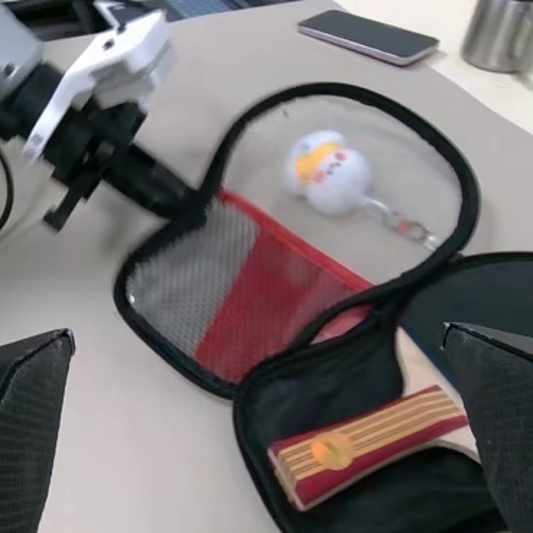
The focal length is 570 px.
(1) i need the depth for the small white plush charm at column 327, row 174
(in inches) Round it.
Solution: About 15 inches.
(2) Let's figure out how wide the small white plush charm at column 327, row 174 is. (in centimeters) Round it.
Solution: About 4 centimeters.
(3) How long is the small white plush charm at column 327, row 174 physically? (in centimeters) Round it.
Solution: About 6 centimeters.
